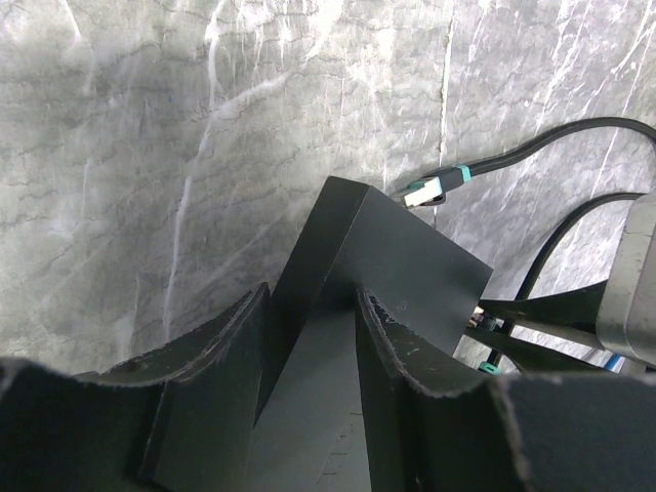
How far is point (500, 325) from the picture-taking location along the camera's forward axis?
22.6 cm

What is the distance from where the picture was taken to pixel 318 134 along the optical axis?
0.15 metres

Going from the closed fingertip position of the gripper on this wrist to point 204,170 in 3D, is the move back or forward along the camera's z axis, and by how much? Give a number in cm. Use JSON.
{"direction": "back", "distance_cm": 1.8}

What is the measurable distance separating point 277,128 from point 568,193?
23.2cm

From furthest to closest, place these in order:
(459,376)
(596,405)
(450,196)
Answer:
(450,196)
(459,376)
(596,405)

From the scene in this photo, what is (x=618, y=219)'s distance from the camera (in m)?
0.35

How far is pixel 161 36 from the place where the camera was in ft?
0.37

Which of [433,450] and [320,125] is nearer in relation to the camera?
[433,450]

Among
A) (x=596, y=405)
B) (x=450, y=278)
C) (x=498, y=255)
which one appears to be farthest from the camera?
(x=498, y=255)

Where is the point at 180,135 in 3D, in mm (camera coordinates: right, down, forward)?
(-45, -35, 123)

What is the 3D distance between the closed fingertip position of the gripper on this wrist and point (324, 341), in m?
0.02

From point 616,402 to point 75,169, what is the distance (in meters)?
0.13

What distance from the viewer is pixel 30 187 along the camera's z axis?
10.5cm

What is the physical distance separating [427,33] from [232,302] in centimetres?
13.7

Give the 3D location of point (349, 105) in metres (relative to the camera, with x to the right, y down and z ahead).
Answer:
(0.009, -0.056, 0.155)

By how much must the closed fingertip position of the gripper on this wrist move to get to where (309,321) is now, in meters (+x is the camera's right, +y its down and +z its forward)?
(0.000, 0.008, -0.009)

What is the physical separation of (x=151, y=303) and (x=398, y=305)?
9.4 centimetres

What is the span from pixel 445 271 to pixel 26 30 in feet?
0.53

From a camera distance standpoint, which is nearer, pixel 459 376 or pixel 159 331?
pixel 459 376

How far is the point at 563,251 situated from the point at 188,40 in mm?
292

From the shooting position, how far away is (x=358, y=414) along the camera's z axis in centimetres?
17.1

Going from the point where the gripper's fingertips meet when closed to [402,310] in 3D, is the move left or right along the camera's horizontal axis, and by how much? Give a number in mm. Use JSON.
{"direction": "right", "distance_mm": 37}

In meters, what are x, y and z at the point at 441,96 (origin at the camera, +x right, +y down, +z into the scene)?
(0.052, -0.069, 0.182)

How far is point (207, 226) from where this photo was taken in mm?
136

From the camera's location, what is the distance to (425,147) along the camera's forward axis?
0.19 m

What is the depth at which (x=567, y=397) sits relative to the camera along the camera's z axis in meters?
0.03

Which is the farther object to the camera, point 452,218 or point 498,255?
point 498,255
